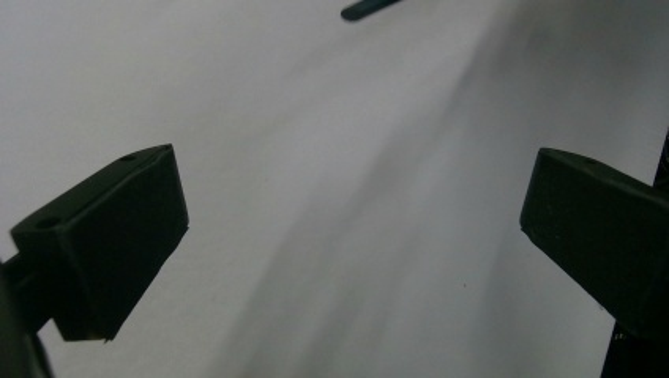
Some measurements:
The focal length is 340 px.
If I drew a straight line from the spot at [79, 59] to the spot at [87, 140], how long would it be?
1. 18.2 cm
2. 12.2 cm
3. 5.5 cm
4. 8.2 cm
3.

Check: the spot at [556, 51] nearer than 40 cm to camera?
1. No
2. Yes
2.

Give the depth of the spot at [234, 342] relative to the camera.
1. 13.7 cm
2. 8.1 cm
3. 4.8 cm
1.

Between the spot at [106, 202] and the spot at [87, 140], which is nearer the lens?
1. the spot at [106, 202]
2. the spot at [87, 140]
1.

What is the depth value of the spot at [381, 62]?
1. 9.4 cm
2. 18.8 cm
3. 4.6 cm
2.

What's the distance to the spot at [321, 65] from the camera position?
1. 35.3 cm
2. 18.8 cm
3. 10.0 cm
2.

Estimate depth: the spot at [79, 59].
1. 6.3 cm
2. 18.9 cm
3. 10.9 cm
2.

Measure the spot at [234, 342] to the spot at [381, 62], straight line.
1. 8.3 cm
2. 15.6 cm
2.

